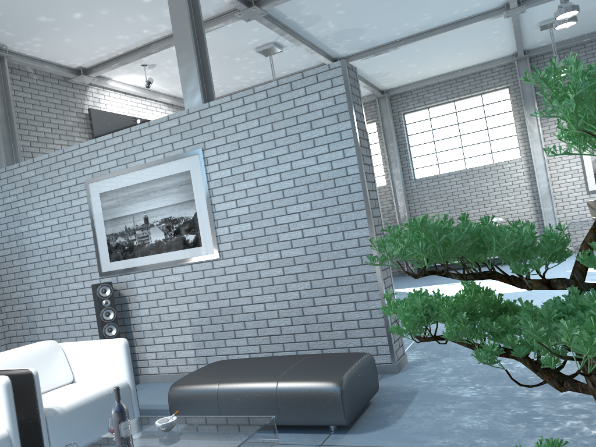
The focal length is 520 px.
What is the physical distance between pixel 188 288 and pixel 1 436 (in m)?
2.15

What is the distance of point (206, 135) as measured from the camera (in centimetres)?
467

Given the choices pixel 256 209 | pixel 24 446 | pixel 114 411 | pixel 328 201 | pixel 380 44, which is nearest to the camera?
pixel 114 411

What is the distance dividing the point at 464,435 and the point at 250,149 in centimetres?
281

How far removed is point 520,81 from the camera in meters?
9.99

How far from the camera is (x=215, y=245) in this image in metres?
4.66

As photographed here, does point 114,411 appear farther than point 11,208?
No

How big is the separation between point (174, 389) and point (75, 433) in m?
0.64

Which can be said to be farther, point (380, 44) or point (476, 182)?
point (476, 182)

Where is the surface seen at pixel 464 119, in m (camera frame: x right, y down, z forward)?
(3.50, -2.19, 10.86)

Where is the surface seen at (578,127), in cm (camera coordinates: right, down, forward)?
(40, -14, 74)

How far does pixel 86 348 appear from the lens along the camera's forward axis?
3837 millimetres

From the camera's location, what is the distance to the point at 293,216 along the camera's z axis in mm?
4335

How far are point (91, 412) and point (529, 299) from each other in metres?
4.95

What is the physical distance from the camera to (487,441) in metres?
2.59

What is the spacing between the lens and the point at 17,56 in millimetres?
6404

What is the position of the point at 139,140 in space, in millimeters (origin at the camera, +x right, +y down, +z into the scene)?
(-1539, -805, 5008)

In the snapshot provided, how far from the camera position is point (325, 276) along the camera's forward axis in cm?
423

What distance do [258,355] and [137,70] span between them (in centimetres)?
505

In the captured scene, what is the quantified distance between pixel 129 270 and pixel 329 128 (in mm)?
2469

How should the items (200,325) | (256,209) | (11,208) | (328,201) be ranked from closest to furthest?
(328,201)
(256,209)
(200,325)
(11,208)

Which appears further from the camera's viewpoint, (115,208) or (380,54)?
(380,54)

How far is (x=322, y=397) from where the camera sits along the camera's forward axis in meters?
2.97
